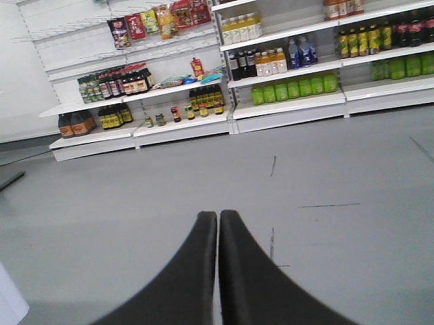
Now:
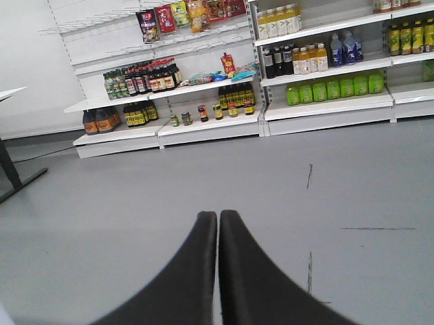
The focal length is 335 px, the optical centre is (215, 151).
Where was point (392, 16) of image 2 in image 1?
[339, 23]
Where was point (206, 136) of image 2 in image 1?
[179, 135]
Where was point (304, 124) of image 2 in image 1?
[269, 122]
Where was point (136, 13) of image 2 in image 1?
[107, 21]
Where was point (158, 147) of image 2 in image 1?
[134, 148]
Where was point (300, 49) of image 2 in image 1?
[261, 53]
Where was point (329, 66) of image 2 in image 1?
[288, 69]
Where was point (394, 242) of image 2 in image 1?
[341, 215]
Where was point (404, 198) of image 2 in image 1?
[351, 180]
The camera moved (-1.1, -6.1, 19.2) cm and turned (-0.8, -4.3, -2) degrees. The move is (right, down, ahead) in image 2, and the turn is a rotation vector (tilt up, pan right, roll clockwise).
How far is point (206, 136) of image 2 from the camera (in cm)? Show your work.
Match in image 1: (179, 135)
Lens distortion: small
With the camera's turn undone = (179, 135) rotated by (0.8, 4.3, 2) degrees = (205, 130)
Shift in y = 130 - 136 = -6 px, too small to triangulate
Estimated depth ~ 276.6 cm
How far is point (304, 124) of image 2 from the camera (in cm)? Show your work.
Match in image 1: (269, 122)
Lens distortion: small
With the camera's turn undone = (269, 122) rotated by (0.8, 4.3, 2) degrees = (296, 119)
Shift in x = 296 - 304 = -8 px, too small to triangulate
Estimated depth ~ 250.6 cm
